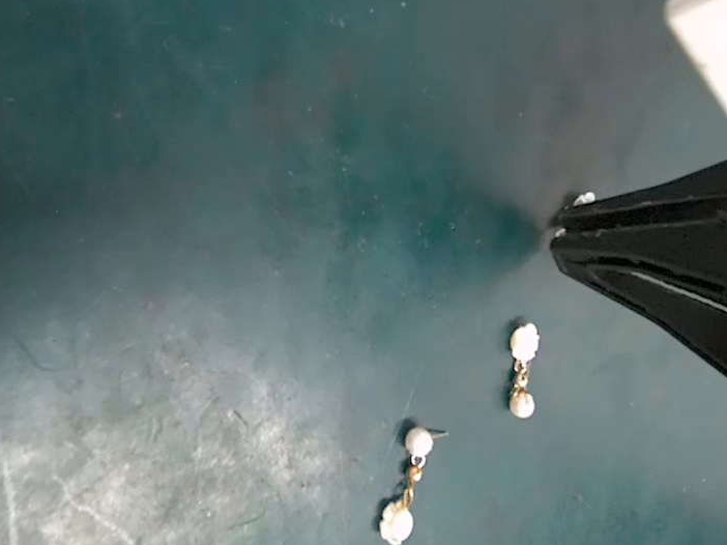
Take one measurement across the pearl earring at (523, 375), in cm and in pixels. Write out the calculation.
True span ≈ 3.0 cm
Edges: (523, 419), (524, 322)
Span in the image = √((524 - 523)² + (419 - 322)²) = 97 px
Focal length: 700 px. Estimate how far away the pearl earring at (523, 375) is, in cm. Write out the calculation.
Depth = focal length · true span / span in the image = 700 · 3.0 / 97 = 21.6 cm
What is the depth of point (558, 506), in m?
0.254
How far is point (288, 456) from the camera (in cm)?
18.1
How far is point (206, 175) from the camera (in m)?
0.159
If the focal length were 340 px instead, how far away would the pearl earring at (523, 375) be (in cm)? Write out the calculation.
Depth = focal length · true span / span in the image = 340 · 3.0 / 97 = 10.5 cm
